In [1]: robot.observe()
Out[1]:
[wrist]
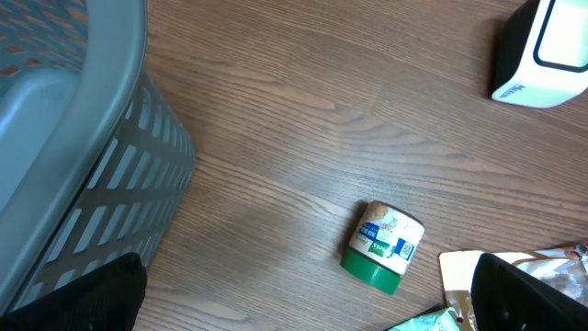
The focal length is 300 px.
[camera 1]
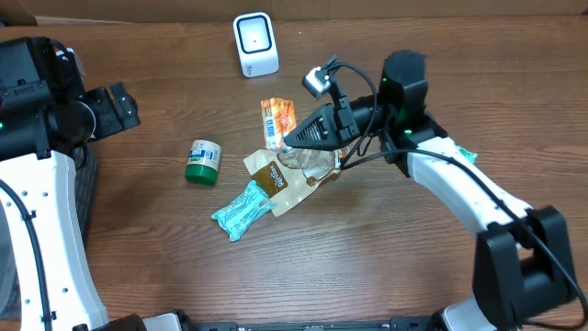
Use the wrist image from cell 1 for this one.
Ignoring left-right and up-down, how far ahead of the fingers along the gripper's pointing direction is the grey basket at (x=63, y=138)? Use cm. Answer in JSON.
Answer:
{"result_cm": 2.3}
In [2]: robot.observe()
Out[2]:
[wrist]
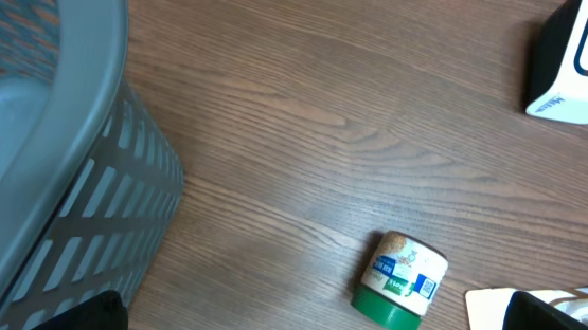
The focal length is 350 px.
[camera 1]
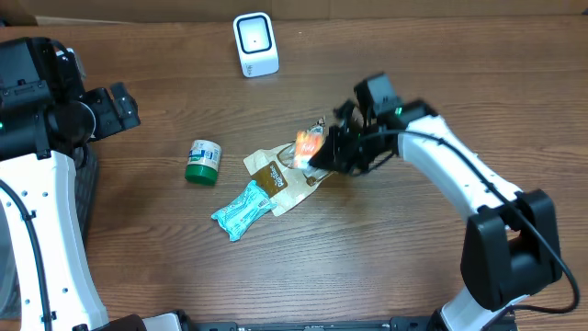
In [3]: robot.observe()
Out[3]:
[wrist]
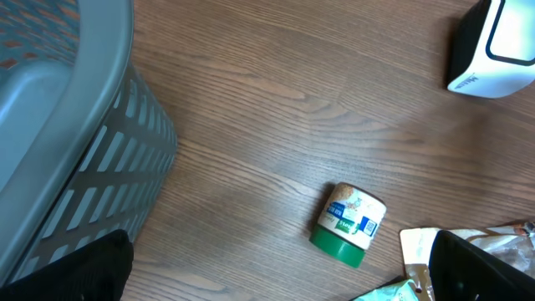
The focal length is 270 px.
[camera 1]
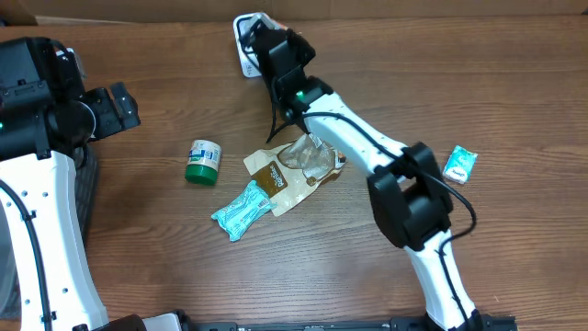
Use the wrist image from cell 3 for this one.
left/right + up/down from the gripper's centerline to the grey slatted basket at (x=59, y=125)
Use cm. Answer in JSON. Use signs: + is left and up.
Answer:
{"left_cm": 7.7, "up_cm": 3.7}
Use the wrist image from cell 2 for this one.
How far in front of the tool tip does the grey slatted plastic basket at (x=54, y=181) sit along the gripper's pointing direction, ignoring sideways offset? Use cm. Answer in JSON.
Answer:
{"result_cm": 2.0}
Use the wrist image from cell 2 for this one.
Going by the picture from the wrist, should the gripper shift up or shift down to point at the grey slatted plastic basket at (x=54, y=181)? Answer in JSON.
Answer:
{"result": "up"}
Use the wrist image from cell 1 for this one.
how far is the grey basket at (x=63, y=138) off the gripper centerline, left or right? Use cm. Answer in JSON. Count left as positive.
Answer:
{"left_cm": 7.8}
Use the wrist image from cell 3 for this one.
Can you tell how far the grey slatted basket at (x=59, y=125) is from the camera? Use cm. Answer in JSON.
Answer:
{"result_cm": 10.0}
